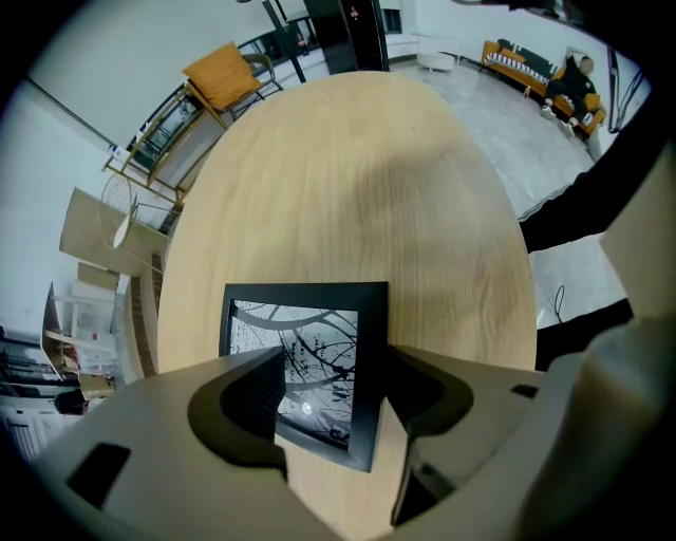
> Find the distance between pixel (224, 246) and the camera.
Approx. 18.4 centimetres
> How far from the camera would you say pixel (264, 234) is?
Approx. 17.1 centimetres
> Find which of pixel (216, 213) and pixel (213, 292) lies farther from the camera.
Pixel (216, 213)
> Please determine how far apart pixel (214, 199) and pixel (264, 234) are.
Approx. 15.5 centimetres
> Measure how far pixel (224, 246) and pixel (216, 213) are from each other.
Approx. 7.4 centimetres
